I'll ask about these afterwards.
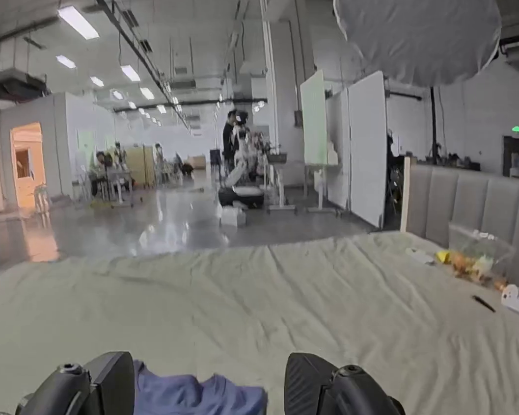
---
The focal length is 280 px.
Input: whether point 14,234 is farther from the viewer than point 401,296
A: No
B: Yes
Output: B
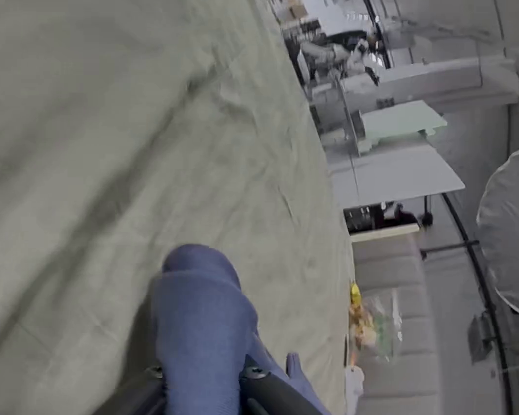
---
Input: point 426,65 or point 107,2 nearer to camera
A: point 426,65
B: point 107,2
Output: B
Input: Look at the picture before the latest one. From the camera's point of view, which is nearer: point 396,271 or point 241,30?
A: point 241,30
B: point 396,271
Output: B
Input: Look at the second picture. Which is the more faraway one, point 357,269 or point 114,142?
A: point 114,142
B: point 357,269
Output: B
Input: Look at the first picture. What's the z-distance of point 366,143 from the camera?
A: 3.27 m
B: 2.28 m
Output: A
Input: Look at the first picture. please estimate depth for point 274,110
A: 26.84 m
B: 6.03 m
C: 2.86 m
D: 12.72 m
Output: B
